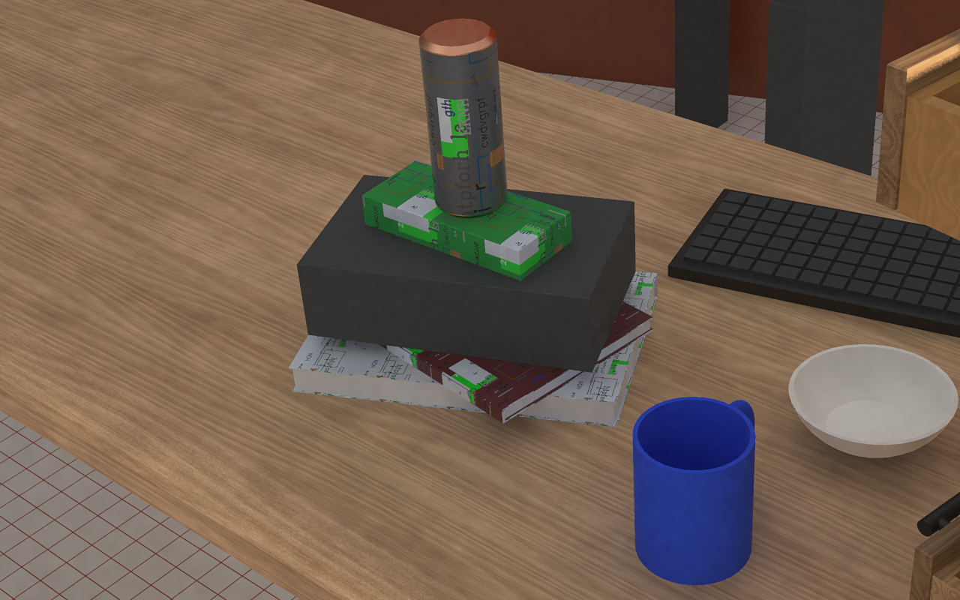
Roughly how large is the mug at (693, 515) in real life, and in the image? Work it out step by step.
Actual size ≈ 11.6 cm
Edge pixels: (693, 397), (693, 584)
Size in pixels = 584 - 397 = 187 px
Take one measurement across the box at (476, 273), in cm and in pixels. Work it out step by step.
Actual size ≈ 24.2 cm
Edge pixels: (303, 256), (628, 288)
Size in pixels = √((628 - 303)² + (288 - 256)²) = 327 px
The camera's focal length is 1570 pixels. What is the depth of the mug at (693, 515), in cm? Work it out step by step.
Distance = focal length · actual size / size in pixels = 1570 · 11.6 / 187 = 97.4 cm
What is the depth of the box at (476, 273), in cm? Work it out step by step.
Distance = focal length · actual size / size in pixels = 1570 · 24.2 / 327 = 116.2 cm
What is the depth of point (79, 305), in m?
1.30
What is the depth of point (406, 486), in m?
1.08
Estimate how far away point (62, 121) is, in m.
1.58
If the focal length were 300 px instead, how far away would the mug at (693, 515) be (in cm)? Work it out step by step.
Distance = focal length · actual size / size in pixels = 300 · 11.6 / 187 = 18.6 cm
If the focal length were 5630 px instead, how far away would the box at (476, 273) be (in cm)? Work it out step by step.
Distance = focal length · actual size / size in pixels = 5630 · 24.2 / 327 = 416.7 cm
